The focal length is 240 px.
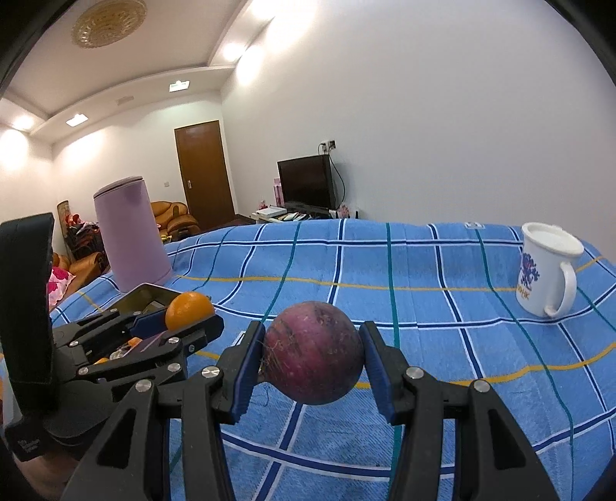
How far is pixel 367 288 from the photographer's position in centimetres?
31.2

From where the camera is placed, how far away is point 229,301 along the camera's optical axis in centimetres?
32.7

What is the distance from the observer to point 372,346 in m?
0.09

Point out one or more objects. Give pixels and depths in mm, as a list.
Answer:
- orange [189, 310]: 149 mm

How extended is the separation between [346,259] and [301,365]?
27.9 cm

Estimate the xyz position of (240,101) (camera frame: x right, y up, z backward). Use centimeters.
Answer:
(-105.2, 244.7, -279.7)

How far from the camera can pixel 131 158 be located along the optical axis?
2940mm

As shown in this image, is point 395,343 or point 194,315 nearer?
point 194,315

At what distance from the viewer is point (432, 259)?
1.031 ft

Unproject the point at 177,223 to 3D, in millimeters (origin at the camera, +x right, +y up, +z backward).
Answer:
(-1984, 624, -3089)

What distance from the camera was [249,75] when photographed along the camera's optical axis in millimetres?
2335

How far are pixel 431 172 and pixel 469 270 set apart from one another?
111.5 centimetres

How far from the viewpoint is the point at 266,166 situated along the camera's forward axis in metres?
2.76

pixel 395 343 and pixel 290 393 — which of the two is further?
pixel 395 343

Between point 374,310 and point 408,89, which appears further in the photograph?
point 408,89

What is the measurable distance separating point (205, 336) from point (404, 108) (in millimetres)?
1508

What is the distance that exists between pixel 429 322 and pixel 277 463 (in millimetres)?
202

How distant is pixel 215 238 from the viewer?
0.46 m
